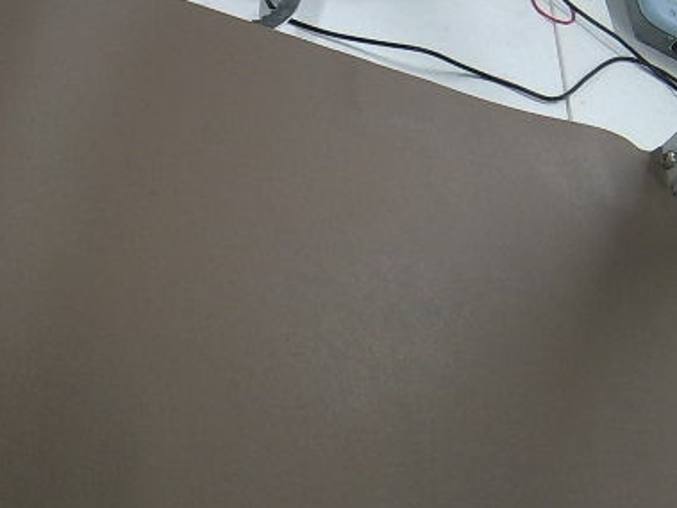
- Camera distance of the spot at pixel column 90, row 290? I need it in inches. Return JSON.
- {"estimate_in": 11.0}
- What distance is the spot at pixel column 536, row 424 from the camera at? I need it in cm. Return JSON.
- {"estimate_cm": 32.2}
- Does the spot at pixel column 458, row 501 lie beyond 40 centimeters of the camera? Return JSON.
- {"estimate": false}
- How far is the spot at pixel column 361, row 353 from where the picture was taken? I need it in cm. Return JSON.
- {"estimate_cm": 30.9}
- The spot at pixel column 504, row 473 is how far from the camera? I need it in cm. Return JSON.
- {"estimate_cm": 30.4}
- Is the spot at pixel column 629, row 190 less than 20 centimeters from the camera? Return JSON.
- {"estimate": false}
